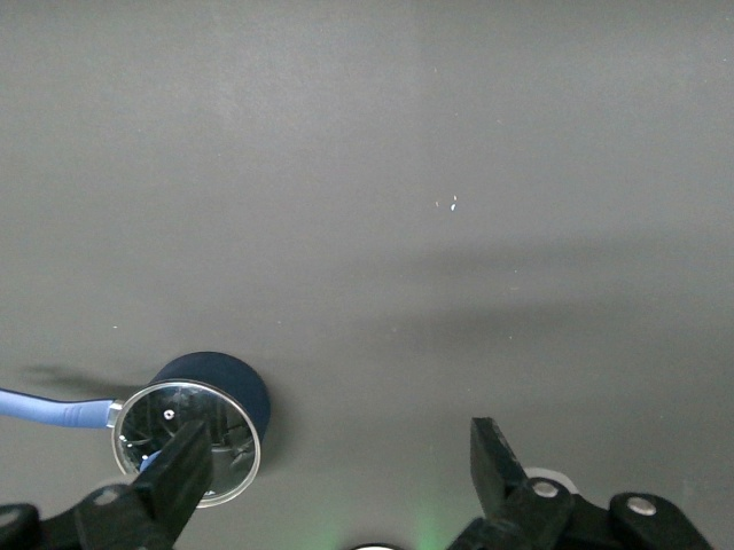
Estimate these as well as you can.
Depth check: which is nearer the camera, pixel <202, 362> or pixel <507, 38>? -> The closer one is pixel <507, 38>.
How far away from the viewer does pixel <22, 236> sit? -> The camera is 0.527 metres from pixel <22, 236>.
Distance of pixel <309, 175> from the lens? -> The camera is 0.505 metres from pixel <309, 175>.
Would you say pixel <114, 253> sits under 1 metre away from the camera? -> Yes
